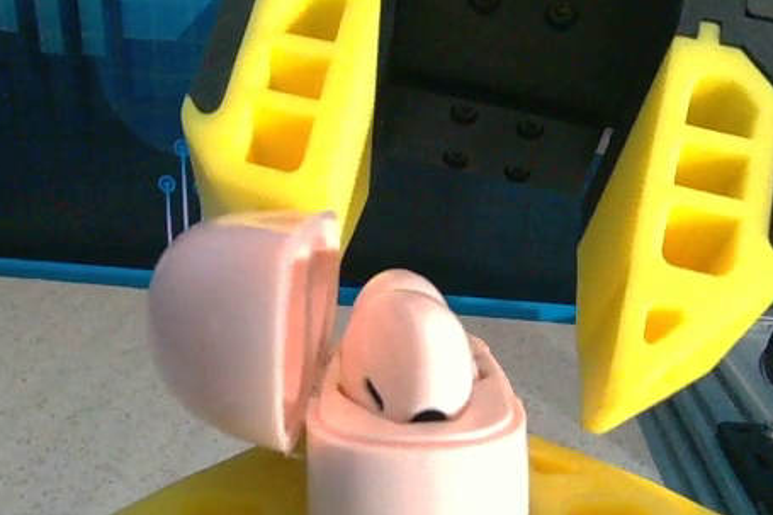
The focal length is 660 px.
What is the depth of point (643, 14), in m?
0.128
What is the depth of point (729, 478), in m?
0.422
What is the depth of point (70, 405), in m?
0.461
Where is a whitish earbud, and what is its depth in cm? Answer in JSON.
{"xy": [405, 352], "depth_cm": 5.9}
